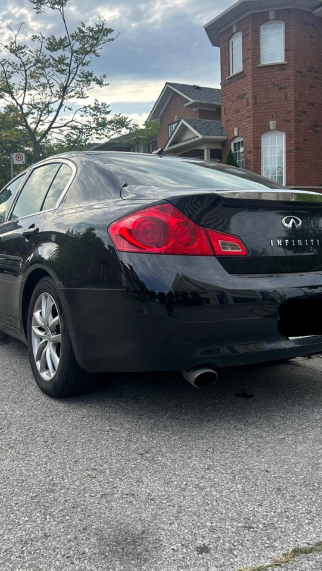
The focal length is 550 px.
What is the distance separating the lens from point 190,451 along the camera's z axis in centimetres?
257

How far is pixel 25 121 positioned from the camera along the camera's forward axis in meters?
21.8

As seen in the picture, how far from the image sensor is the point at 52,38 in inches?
819

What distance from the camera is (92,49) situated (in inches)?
839

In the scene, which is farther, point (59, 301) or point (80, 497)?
point (59, 301)

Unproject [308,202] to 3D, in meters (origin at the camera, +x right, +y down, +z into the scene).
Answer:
(0.81, -0.46, 3.00)

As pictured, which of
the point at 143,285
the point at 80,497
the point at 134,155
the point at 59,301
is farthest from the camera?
the point at 134,155

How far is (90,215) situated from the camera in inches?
121

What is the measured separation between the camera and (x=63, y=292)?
10.1ft

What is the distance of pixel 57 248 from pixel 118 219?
590mm

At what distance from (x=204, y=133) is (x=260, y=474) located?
2013 cm

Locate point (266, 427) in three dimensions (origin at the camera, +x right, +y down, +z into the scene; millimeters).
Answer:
(548, 734, 2838)

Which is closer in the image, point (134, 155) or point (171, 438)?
point (171, 438)

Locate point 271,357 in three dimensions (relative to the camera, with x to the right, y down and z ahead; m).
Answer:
(0.56, 0.37, 2.80)

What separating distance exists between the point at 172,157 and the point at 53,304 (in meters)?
1.54

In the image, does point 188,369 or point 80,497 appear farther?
point 188,369

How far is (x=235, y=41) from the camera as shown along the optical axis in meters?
19.8

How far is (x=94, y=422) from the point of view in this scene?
2977 millimetres

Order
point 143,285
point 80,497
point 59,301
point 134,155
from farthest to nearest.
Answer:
point 134,155 → point 59,301 → point 143,285 → point 80,497

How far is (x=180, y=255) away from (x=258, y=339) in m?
0.58

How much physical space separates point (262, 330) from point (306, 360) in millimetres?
1553

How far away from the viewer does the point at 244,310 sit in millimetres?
2698

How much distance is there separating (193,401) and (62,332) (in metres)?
0.87
